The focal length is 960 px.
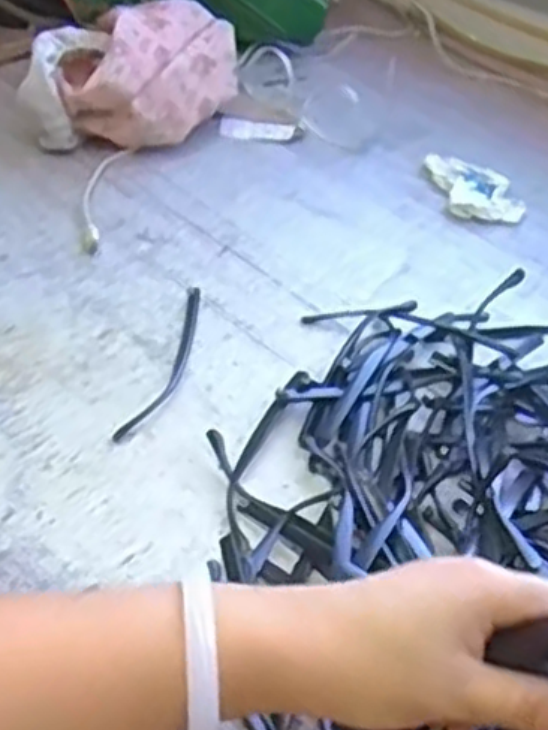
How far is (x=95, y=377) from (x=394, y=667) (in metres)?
0.30

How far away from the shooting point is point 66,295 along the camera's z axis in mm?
620

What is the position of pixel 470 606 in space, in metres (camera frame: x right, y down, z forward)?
(0.067, 0.082, 0.321)

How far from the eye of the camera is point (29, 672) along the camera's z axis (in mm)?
288

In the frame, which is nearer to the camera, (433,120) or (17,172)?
(17,172)

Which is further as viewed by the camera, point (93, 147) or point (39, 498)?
point (93, 147)

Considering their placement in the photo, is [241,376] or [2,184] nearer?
[241,376]

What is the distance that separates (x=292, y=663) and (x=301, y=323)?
12.89 inches

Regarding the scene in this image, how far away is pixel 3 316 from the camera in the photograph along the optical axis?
0.60 meters

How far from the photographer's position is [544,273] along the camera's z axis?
26.93 inches

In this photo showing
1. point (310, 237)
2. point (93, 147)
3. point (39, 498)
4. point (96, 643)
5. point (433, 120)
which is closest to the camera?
point (96, 643)

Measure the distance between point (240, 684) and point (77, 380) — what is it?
28.9cm

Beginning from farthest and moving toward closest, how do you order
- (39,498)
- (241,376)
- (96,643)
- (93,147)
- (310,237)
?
1. (93,147)
2. (310,237)
3. (241,376)
4. (39,498)
5. (96,643)

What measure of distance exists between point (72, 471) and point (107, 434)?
0.03 meters

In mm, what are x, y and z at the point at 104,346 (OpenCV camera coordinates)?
(-103, -11, 585)

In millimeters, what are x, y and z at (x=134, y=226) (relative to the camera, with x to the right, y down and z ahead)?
(-99, -97, 681)

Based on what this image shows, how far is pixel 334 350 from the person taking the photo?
588mm

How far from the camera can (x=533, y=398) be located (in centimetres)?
55.5

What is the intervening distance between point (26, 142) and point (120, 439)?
318 millimetres

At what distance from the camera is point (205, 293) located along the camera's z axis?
62.8cm

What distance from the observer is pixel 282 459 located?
522 millimetres

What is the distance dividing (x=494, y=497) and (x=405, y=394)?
0.10 metres

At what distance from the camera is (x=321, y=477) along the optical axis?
1.700 ft
